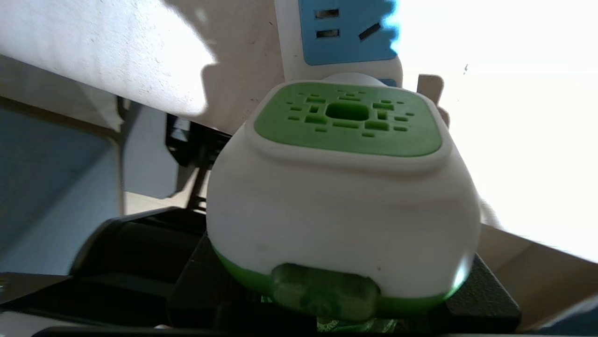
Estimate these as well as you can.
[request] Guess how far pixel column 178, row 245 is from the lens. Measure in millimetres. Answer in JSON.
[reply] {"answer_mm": 414}
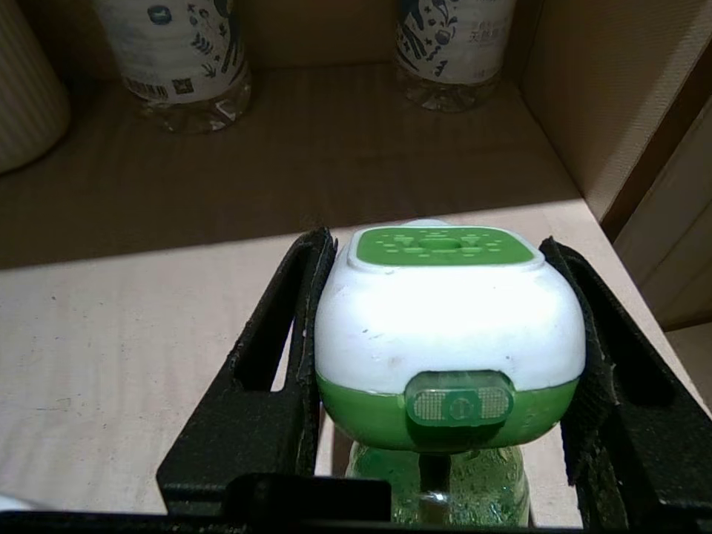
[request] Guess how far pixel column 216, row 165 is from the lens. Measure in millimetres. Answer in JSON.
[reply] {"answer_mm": 273}
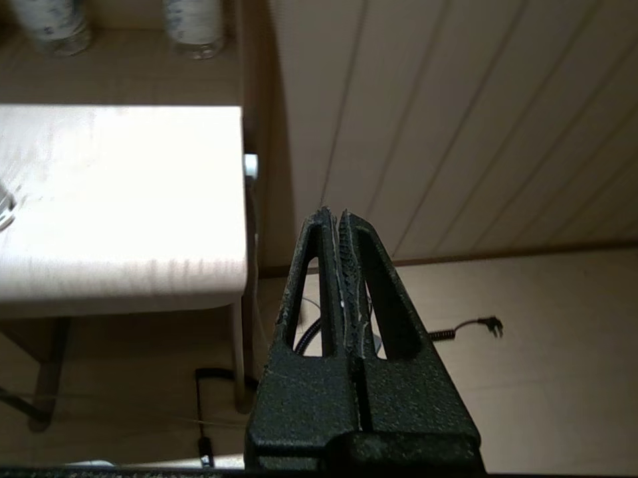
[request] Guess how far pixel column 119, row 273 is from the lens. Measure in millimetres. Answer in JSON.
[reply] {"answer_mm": 345}
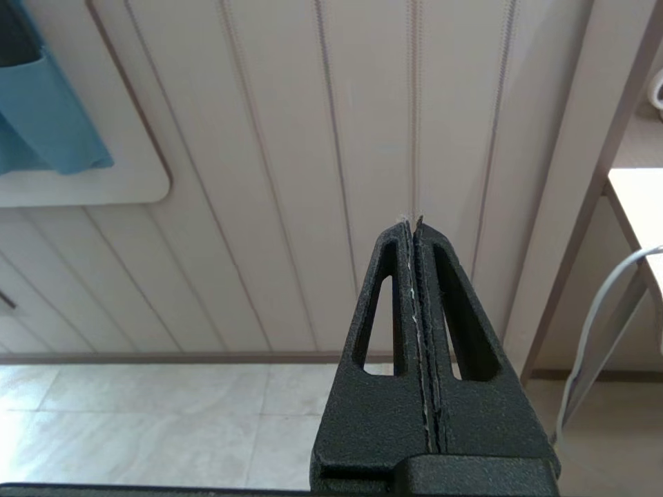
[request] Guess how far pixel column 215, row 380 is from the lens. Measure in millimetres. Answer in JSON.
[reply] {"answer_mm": 1125}
